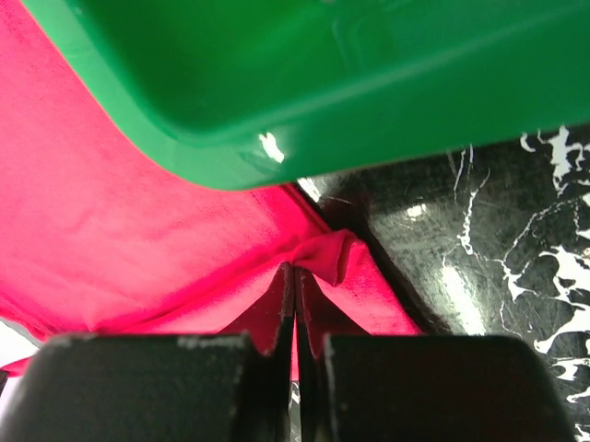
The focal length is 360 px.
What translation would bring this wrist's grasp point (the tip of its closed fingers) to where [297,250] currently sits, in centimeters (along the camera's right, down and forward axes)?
(0.1, -0.8, 0.6)

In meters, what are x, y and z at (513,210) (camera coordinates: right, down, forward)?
(0.066, -0.004, 0.109)

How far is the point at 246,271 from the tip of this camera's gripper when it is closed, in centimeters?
5.1

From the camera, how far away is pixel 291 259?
16.0 cm

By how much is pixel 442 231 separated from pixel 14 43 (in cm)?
18.9

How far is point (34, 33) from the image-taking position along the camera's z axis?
0.467ft

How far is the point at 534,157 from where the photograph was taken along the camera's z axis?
0.097m

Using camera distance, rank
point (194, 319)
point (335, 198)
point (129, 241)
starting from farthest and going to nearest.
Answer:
point (194, 319) > point (129, 241) > point (335, 198)

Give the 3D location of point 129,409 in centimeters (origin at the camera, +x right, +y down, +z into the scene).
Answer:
(-1.4, 1.6, 3.0)

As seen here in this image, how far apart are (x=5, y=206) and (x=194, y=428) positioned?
0.324 m

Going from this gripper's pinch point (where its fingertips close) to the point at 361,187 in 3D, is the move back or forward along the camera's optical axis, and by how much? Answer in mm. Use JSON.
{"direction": "back", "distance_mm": 22}

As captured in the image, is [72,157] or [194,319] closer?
[72,157]

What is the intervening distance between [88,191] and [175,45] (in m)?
0.183

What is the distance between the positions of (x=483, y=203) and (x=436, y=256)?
2.9 centimetres

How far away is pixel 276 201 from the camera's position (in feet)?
0.485

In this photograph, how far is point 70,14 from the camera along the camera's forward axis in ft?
0.155

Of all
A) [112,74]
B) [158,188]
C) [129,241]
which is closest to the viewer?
[112,74]

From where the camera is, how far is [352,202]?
133 mm

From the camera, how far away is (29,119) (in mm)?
182

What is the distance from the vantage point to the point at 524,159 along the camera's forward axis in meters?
0.098

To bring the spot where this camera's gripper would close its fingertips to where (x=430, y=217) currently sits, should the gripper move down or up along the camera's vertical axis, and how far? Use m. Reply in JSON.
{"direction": "up", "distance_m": 0.022}

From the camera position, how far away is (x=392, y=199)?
0.411 ft

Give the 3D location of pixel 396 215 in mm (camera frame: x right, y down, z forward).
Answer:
(35, -4, 129)

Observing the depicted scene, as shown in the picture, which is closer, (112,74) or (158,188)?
(112,74)

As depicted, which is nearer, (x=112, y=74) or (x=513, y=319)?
(x=112, y=74)

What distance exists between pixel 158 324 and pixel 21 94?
18.5 cm

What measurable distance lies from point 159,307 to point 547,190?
26.3 centimetres
